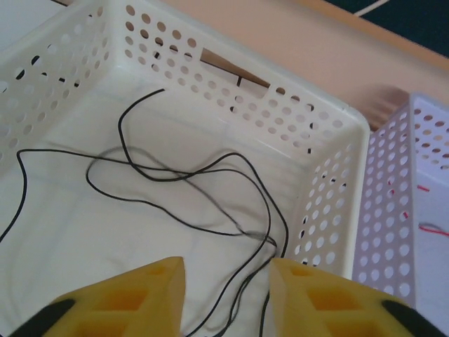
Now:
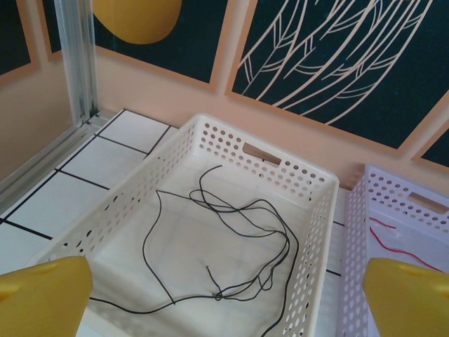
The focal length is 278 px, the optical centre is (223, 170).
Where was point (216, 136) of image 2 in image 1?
[150, 34]
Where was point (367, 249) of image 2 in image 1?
[412, 268]
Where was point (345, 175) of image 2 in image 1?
[365, 105]
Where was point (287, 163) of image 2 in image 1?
[280, 90]
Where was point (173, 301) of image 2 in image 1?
out of view
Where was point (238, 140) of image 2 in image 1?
[192, 42]
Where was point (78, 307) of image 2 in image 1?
on the gripper
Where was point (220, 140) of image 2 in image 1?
[159, 41]
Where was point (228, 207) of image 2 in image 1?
[171, 170]
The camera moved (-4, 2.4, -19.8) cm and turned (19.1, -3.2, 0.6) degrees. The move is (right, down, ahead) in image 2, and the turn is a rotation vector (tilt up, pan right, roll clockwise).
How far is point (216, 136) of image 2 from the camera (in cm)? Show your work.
Match in image 1: (150, 34)
Lens distortion: small
Corrected for the turn = (150, 34) rotated by (-19.1, 3.2, -0.6) degrees = (172, 138)
Shift in x = 172 - 216 = -44 px
Pixels from centre = 172 - 223 = -51 px
Depth = (focal length · move right - pixels from centre · move ahead) / shift = (278 · (-4) - (-51) · (-19.8)) / (-44) = (-1112 - 1009.8) / (-44) = -2121.8 / (-44) = 48.2 cm
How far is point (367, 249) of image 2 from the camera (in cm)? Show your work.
Match in image 1: (412, 268)
Lens distortion: small
Corrected for the turn = (412, 268) rotated by (-19.1, 3.2, -0.6) degrees = (481, 397)
Shift in y = 397 - 249 = 148 px
Pixels from centre = 397 - 170 = 227 px
Depth = (focal length · move down - pixels from centre · move ahead) / shift = (278 · 2.4 - 227 · (-19.8)) / 148 = (667.2 - (-4494.6)) / 148 = 5161.8 / 148 = 34.9 cm
